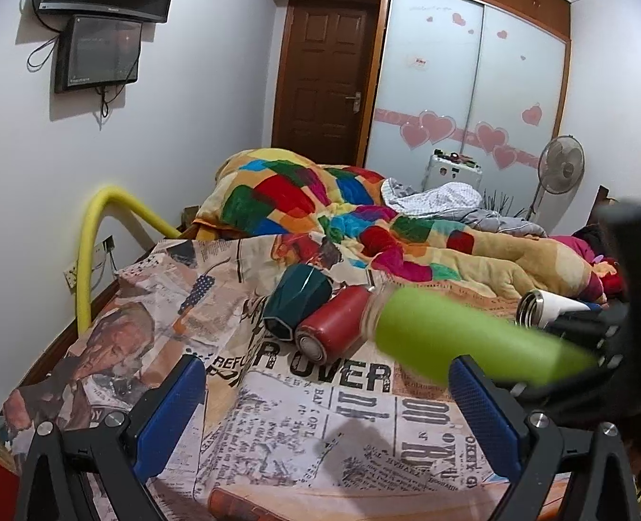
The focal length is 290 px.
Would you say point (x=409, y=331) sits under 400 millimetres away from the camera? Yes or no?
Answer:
yes
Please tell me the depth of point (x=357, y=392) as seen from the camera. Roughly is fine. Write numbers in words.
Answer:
three hundred two millimetres
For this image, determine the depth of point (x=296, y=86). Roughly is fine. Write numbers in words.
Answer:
two thousand four hundred twenty-nine millimetres
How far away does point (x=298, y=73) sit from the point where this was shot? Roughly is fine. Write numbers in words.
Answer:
two thousand three hundred sixty-one millimetres
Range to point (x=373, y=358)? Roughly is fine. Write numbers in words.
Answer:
three hundred forty-six millimetres
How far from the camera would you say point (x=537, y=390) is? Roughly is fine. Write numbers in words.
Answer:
one hundred two millimetres
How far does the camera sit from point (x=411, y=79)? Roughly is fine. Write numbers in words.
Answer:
one thousand seven hundred thirty-eight millimetres
